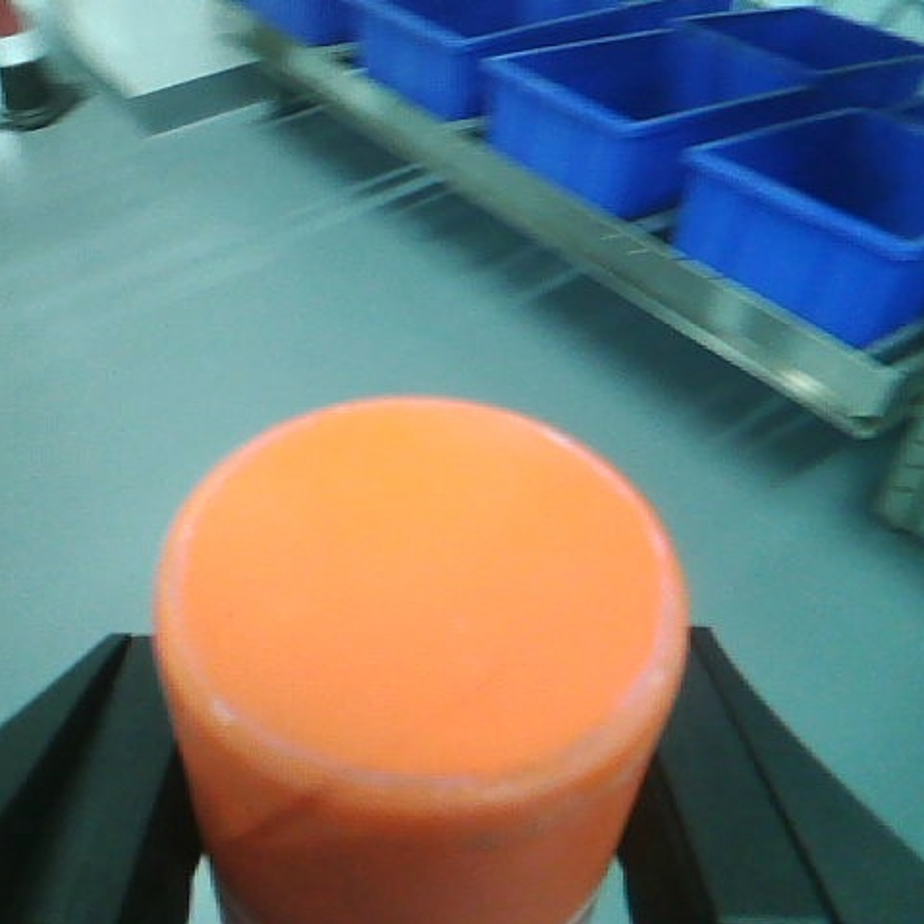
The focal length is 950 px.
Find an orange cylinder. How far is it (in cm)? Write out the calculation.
Location: (419, 639)
Opposite edges: (159, 661), (685, 661)
Apparent size = 685 - 159 = 526 px
Actual size ≈ 4.9 cm
Distance = focal length * actual size / apparent size = 950 * 4.9 / 526 = 8.8 cm
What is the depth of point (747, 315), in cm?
135.6
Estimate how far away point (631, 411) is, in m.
1.698
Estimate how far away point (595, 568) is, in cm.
9.5
